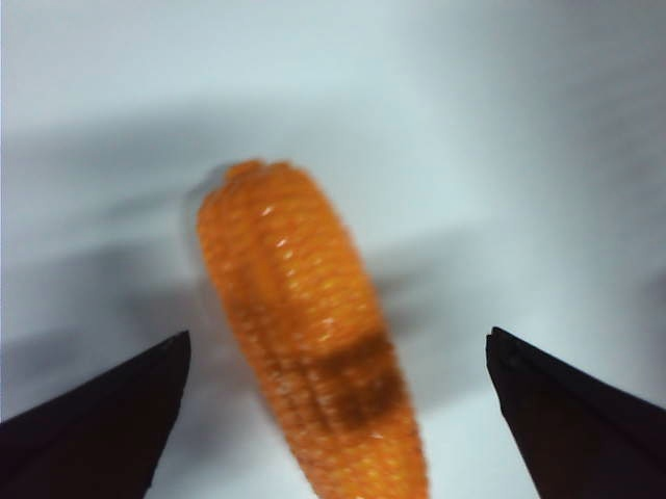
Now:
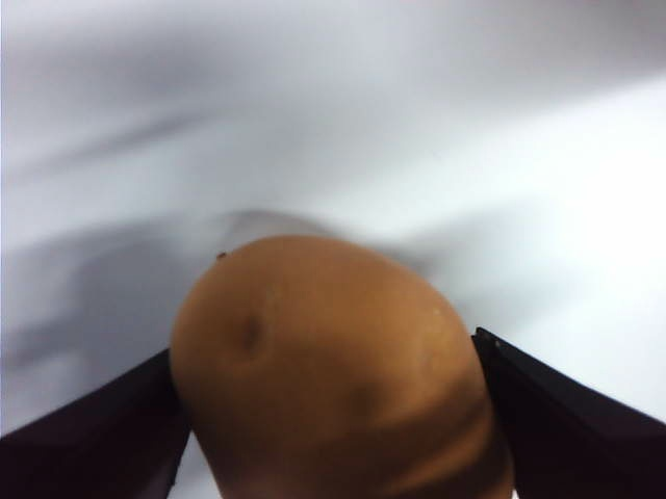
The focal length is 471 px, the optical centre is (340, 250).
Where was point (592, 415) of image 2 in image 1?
on the gripper
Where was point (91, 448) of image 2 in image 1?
on the gripper
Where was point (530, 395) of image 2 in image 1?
on the gripper
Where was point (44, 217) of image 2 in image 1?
out of view
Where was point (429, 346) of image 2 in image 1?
out of view
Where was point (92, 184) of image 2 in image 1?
out of view
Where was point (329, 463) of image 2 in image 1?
out of view
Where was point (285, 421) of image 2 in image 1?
out of view
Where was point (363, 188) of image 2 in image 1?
out of view
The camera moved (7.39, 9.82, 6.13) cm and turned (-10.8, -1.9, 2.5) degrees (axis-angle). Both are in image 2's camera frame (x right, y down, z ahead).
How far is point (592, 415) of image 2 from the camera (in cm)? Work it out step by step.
Match in image 1: it moves with the camera, so can't triangulate
Depth by eye ≈ 8.5 cm
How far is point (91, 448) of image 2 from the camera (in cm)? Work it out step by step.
Match in image 1: it moves with the camera, so can't triangulate
Depth by eye ≈ 8.0 cm
